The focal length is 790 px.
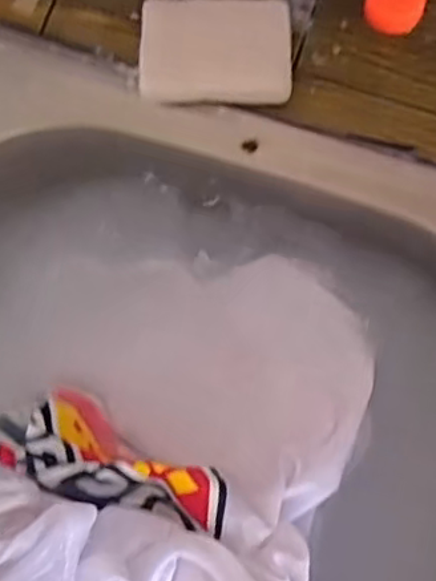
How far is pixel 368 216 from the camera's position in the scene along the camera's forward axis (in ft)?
1.418

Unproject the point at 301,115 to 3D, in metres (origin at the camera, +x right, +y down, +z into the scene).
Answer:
(0.044, -0.093, 0.426)

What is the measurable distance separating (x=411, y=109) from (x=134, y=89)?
149 mm

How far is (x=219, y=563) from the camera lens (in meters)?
0.367

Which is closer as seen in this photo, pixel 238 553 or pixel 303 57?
pixel 238 553

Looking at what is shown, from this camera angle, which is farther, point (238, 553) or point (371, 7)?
point (371, 7)

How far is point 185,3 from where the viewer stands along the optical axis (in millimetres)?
430

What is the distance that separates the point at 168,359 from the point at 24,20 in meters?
0.205

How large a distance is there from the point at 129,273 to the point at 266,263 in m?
0.083

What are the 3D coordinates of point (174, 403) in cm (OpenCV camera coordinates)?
(-2.5, 6.6, 45.1)

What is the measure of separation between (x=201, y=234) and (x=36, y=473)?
0.565ft

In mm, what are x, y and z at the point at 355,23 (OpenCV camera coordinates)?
(76, -146, 443)

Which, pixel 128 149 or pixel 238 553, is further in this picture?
pixel 128 149

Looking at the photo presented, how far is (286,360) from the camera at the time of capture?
0.445 m

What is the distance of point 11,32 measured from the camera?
0.443 metres

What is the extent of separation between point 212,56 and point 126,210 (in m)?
0.108

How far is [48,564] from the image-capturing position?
0.335 m

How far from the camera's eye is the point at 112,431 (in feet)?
1.477

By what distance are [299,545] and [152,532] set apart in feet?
0.244

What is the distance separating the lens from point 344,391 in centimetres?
43.1

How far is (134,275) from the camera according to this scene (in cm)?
47.6
